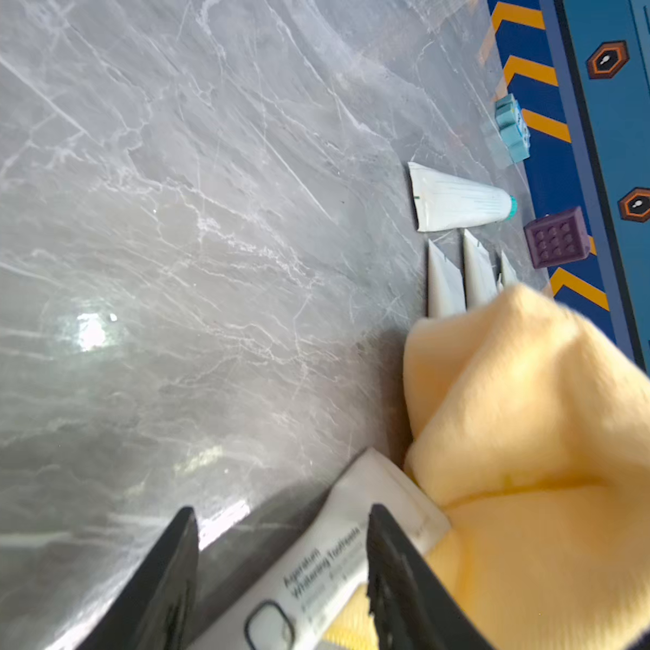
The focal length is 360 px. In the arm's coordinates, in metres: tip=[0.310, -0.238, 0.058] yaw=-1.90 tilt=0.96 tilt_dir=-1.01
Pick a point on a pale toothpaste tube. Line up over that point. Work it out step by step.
Pale toothpaste tube: at (280, 617)
Going straight down, the gripper lands at: (197, 494)
Offset right in the image: about 0.024 m
Offset up in the image: about -0.037 m
Image right, in the arm's axes = (cos(yaw), sin(yaw)) = (cos(-1.90), sin(-1.90)) = (-0.323, -0.946)
Image up, in the arm's axes = (-sin(yaw), cos(yaw)) = (0.946, -0.323)
Move = offset right * image right + offset up * image up = 0.024 * (-0.323, -0.946) + (-0.037) * (0.946, -0.323) = (-0.043, -0.011) m
Goal = tip + move = (0.310, -0.238) + (-0.043, -0.011) = (0.267, -0.249) m
Distance to move = sqrt((-0.043)^2 + (-0.011)^2) = 0.044 m
Lined up before moving (within 0.02 m)? 0.044 >= 0.02, so no
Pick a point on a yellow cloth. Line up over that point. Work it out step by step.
Yellow cloth: at (565, 468)
Going straight down, the gripper lands at: (197, 494)
Offset right in the image: about 0.109 m
Offset up in the image: about 0.007 m
Image right, in the arm's axes = (cos(yaw), sin(yaw)) = (cos(-1.90), sin(-1.90)) = (-0.323, -0.946)
Image up, in the arm's axes = (-sin(yaw), cos(yaw)) = (0.946, -0.323)
Move = offset right * image right + offset up * image up = 0.109 * (-0.323, -0.946) + 0.007 * (0.946, -0.323) = (-0.029, -0.105) m
Goal = tip + move = (0.310, -0.238) + (-0.029, -0.105) = (0.281, -0.343) m
Distance to move = sqrt((-0.029)^2 + (-0.105)^2) = 0.109 m
Lined up before moving (within 0.02 m)? 0.109 >= 0.02, so no
